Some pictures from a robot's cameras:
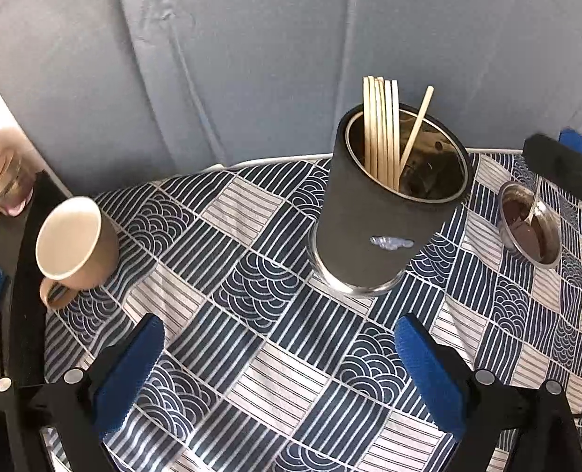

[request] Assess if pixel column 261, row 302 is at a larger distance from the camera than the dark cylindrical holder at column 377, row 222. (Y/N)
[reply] Y.
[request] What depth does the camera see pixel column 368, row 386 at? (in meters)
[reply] Approx. 0.25 m.
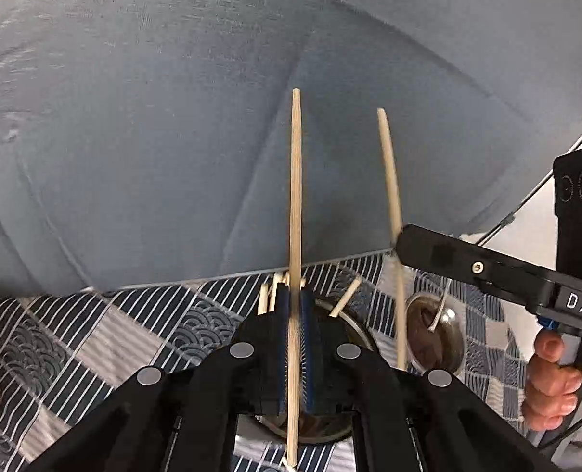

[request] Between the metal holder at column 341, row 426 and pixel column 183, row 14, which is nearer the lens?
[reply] Pixel column 183, row 14.
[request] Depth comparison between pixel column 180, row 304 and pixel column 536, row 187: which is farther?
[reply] Pixel column 536, row 187.
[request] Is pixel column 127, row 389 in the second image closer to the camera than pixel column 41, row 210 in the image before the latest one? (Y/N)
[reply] Y.
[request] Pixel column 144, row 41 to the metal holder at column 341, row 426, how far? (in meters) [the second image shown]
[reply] Approx. 0.24 m.
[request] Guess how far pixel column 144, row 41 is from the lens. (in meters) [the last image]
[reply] Approx. 0.10 m.
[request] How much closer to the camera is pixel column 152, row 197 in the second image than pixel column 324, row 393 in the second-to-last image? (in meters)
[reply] 0.06 m.
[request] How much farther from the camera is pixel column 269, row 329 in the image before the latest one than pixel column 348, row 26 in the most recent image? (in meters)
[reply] 0.15 m.
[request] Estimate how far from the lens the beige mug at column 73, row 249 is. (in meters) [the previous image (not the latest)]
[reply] Approx. 0.26 m.
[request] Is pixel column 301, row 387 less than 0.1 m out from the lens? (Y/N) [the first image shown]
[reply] N.
